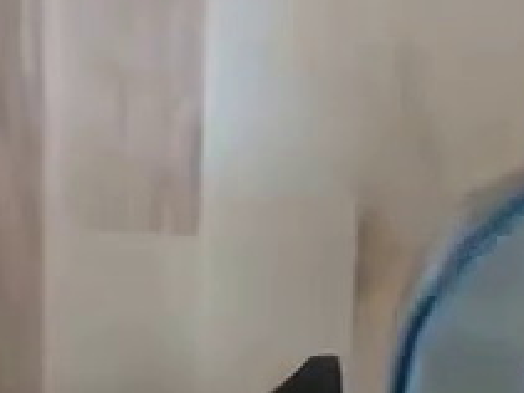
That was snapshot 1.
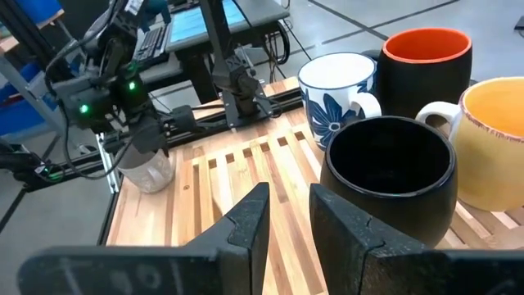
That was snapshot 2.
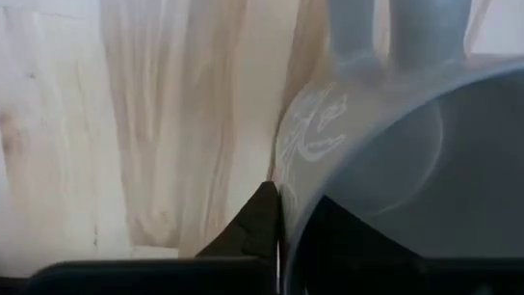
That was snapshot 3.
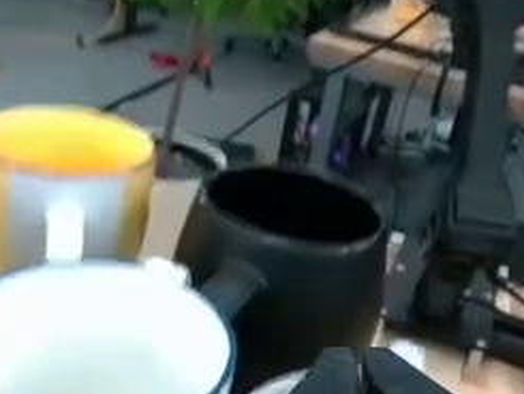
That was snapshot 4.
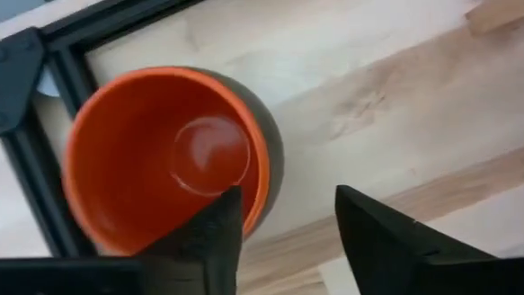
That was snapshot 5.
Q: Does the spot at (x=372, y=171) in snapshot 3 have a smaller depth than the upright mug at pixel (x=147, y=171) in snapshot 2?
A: Yes
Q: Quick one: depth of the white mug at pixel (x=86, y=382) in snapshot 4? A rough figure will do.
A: About 20 centimeters
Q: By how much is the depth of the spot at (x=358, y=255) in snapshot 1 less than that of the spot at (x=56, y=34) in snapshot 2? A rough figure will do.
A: 249 centimeters
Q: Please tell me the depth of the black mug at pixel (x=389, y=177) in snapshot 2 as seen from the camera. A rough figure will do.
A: About 25 centimeters
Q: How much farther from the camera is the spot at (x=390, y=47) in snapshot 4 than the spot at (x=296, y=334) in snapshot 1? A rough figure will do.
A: 201 centimeters
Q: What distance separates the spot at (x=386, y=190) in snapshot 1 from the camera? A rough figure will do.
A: About 22 centimeters
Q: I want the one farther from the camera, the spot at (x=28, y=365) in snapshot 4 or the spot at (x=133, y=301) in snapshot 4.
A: The spot at (x=133, y=301) in snapshot 4
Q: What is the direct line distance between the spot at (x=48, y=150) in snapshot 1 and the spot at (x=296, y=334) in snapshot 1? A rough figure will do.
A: About 8 centimeters
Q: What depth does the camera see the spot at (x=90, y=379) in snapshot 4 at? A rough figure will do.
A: About 21 centimeters
